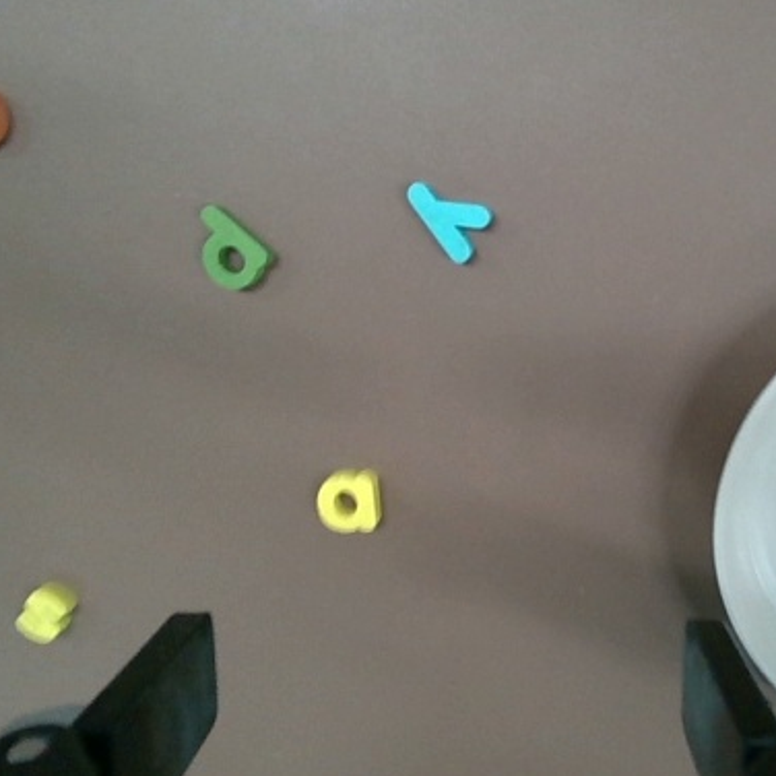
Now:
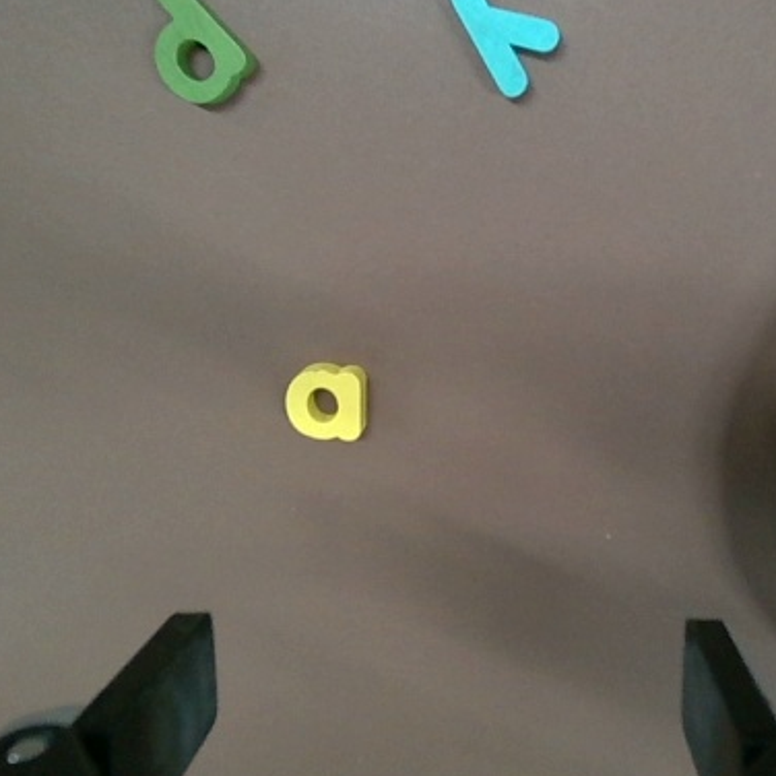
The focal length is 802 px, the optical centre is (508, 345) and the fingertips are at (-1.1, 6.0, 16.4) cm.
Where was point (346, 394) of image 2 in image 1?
[363, 493]
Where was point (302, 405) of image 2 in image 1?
[330, 507]
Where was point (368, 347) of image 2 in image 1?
[376, 456]
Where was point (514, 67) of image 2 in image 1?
[460, 241]
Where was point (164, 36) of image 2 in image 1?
[208, 245]
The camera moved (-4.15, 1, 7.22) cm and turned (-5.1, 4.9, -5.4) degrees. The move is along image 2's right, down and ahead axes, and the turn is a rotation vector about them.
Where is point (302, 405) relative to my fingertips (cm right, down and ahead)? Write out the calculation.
Same point in image 1: (330, 507)
Lens distortion: small
Corrected for the turn = (330, 507) rotated by (5.1, -4.9, 5.4) degrees = (248, 416)
Parallax in x = 248 - 302 = -54 px
Pixels from centre = 248 - 508 = -260 px
Depth = (focal length * move right - pixels from centre * move ahead) / parallax = (802 * (-4.15) - (-260) * 7.22) / (-54) = (-3328.3 - (-1877.2)) / (-54) = -1451.1 / (-54) = 26.9 cm
Right of the camera = (x - centre x) * depth / focal length = (302 - 508) * 26.9 / 802 = -6.9 cm
Down from the camera = (y - centre y) * depth / focal length = (405 - 345) * 26.9 / 802 = 2.0 cm
From the fingertips = (right, down, depth) - fingertips = (-6.9, 2.0, 26.9) - (-1.1, 6.0, 16.4) = (-5.8, -4.0, 10.5) cm
Would closing now pinch that exact spot? no
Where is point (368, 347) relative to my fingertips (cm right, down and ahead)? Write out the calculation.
Same point in image 1: (376, 456)
Lens distortion: small
Corrected for the turn = (376, 456) rotated by (5.1, -4.9, 5.4) degrees = (299, 369)
Parallax in x = 299 - 368 = -69 px
Pixels from centre = 299 - 508 = -209 px
Depth = (focal length * move right - pixels from centre * move ahead) / parallax = (802 * (-4.15) - (-209) * 7.22) / (-69) = (-3328.3 - (-1508.98)) / (-69) = -1819.32 / (-69) = 26.4 cm
Right of the camera = (x - centre x) * depth / focal length = (368 - 508) * 26.4 / 802 = -4.6 cm
Down from the camera = (y - centre y) * depth / focal length = (347 - 345) * 26.4 / 802 = 0.1 cm
From the fingertips = (right, down, depth) - fingertips = (-4.6, 0.1, 26.4) - (-1.1, 6.0, 16.4) = (-3.5, -5.9, 10.0) cm
Would closing now pinch that exact spot? no
